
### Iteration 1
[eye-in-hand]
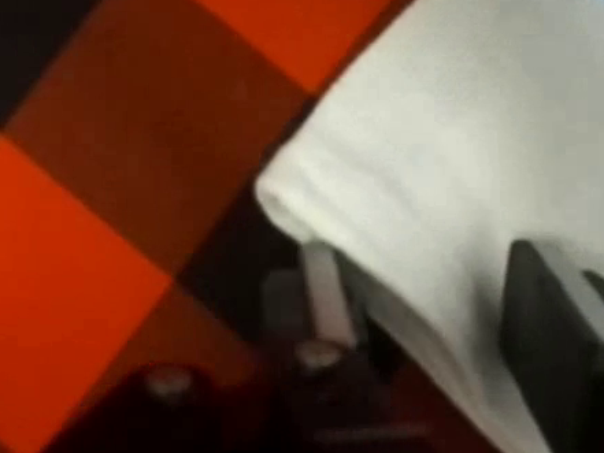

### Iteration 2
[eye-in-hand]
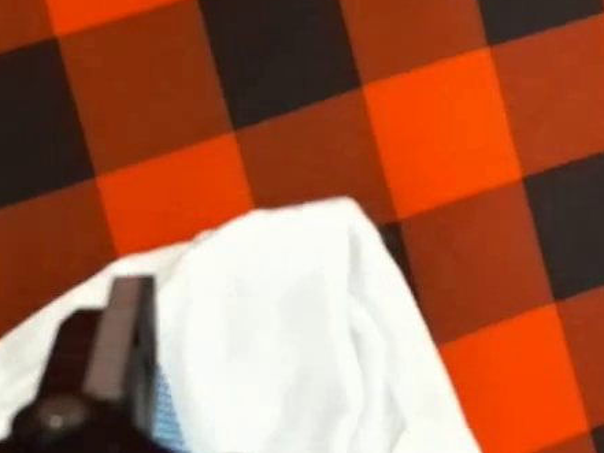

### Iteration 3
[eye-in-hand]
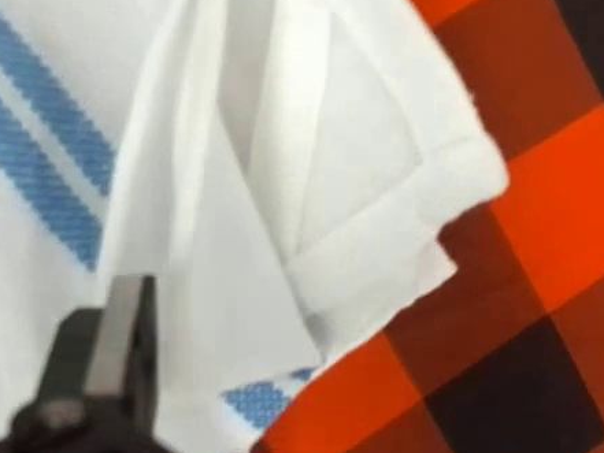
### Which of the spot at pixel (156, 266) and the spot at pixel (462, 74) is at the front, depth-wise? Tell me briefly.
the spot at pixel (156, 266)

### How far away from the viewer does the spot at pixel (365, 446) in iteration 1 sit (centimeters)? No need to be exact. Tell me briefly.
Maybe 10 centimetres.

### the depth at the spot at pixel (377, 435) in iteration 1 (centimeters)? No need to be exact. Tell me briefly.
Around 11 centimetres.

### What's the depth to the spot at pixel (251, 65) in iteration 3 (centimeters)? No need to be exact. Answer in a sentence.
Its depth is about 20 centimetres.

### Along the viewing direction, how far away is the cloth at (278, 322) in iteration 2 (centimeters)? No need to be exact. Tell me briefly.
27 centimetres from the camera.

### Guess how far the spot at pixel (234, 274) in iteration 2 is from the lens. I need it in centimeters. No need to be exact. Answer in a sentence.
It's 27 centimetres away.

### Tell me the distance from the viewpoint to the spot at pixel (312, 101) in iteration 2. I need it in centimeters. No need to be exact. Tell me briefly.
Around 29 centimetres.

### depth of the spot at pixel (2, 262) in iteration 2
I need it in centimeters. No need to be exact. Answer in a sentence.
The camera is 27 centimetres from the spot at pixel (2, 262) in iteration 2.

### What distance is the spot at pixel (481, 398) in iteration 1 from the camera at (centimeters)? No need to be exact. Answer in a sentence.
It's about 17 centimetres away.

